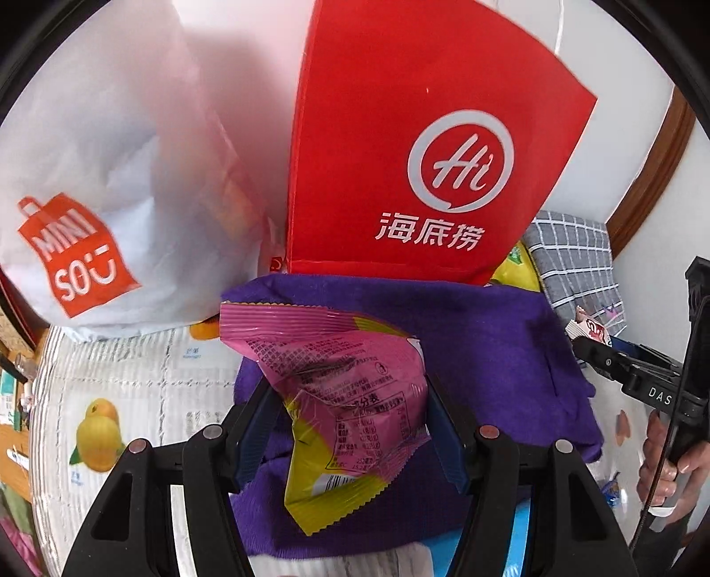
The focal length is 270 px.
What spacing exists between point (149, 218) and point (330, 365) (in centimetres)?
11.8

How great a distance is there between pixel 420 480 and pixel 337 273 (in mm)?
172

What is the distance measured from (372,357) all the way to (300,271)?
0.140 m

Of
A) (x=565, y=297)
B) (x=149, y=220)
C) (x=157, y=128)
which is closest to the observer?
(x=157, y=128)

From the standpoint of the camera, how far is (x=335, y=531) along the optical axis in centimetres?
12.0

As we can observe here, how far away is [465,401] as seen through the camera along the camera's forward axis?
217 mm

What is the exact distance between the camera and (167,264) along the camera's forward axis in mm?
137

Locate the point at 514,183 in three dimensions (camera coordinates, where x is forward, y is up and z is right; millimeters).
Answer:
(171, 98, 130)

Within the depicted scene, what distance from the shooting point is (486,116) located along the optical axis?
125 millimetres

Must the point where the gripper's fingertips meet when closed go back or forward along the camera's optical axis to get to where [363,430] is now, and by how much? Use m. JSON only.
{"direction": "back", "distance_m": 0.043}

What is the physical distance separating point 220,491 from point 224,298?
16.2 cm

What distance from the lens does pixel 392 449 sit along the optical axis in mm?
91

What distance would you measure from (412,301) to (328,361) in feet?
0.548

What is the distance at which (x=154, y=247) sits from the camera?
0.402ft

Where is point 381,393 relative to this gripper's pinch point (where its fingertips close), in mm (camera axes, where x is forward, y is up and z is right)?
(-38, 5, 11)

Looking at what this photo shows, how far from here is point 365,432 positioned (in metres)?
0.088

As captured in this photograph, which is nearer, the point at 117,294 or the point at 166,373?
the point at 117,294

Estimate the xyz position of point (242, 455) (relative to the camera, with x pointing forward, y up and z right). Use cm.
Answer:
(6.6, -4.2, -3.1)

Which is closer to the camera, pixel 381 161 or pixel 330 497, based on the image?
pixel 330 497

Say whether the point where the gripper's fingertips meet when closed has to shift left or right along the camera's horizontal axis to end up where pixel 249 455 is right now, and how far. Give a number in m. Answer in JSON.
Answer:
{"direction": "left", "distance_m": 0.030}

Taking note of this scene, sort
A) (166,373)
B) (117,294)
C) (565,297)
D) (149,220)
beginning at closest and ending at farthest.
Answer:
1. (149,220)
2. (117,294)
3. (166,373)
4. (565,297)

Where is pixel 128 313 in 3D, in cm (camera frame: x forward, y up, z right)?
(14.8, -0.3, -15.9)

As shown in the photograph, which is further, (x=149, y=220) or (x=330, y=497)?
(x=149, y=220)

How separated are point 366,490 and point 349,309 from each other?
16.4 centimetres

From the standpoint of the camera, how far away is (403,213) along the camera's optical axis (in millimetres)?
188

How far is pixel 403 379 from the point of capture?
98 millimetres

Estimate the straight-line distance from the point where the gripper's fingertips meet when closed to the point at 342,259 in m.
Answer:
0.118
